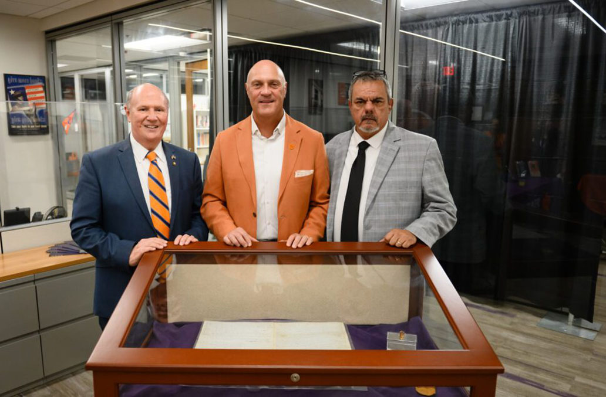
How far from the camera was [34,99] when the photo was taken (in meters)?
6.30

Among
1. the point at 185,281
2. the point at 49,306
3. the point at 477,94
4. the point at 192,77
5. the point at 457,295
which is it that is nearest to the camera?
the point at 457,295

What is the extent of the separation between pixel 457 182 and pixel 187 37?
275 cm

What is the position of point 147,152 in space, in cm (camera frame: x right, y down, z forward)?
(-60, -18, 176)

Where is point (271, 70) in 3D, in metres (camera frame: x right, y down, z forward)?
(-0.13, -0.52, 1.86)

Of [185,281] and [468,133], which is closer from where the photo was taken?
[185,281]

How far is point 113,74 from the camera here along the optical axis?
16.9ft

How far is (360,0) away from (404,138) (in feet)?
5.90

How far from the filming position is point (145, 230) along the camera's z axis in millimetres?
1720

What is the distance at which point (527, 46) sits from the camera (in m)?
3.30

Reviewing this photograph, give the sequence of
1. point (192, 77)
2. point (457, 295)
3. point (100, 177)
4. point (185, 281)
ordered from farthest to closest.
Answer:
point (192, 77), point (100, 177), point (185, 281), point (457, 295)

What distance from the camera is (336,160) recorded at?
1947mm

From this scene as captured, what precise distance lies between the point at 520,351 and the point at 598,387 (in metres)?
0.52

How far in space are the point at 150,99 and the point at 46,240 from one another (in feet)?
6.93

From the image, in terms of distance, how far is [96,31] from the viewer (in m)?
5.34

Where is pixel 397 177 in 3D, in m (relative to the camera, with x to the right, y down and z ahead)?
(0.37, -0.08, 1.79)

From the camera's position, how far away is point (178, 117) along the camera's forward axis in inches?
179

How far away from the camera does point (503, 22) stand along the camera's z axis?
131 inches

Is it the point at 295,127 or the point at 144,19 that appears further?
the point at 144,19

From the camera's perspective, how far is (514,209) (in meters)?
3.68

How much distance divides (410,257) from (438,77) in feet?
8.49

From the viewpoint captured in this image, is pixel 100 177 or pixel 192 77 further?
pixel 192 77

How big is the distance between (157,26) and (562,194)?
3.91 metres
